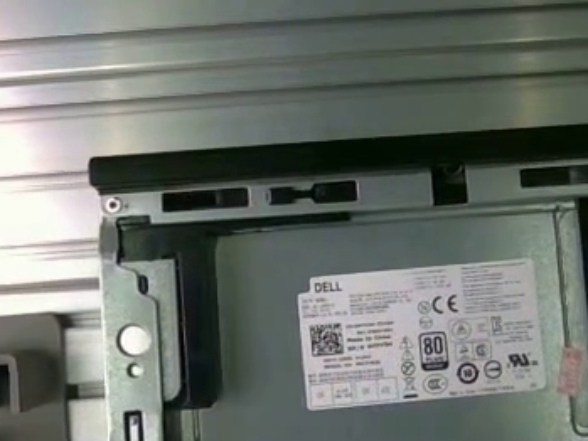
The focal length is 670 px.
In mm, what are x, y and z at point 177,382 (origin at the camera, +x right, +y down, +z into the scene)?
(-35, 49, 197)

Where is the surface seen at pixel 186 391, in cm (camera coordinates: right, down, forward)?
(-3.3, 5.2, 19.8)

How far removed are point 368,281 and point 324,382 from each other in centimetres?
3.5

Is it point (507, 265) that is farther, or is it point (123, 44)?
point (123, 44)

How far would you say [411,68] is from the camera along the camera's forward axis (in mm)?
389

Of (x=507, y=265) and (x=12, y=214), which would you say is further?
(x=12, y=214)

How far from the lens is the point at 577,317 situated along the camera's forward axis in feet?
0.706

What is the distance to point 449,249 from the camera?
0.217m

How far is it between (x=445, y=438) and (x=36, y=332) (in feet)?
0.796

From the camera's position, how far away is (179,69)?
38.5 centimetres

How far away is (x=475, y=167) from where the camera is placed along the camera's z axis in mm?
210

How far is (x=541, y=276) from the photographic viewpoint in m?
0.217

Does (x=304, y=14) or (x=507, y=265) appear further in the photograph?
(x=304, y=14)

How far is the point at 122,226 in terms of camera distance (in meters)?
0.205

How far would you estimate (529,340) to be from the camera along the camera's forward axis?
0.215m

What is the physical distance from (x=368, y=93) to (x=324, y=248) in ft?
0.632

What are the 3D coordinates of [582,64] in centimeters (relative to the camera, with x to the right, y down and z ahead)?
(16.6, -9.0, 39.3)

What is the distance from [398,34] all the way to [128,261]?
9.86 inches

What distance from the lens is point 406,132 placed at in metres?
0.388

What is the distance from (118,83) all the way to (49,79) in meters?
0.040

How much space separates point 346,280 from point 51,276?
0.218m
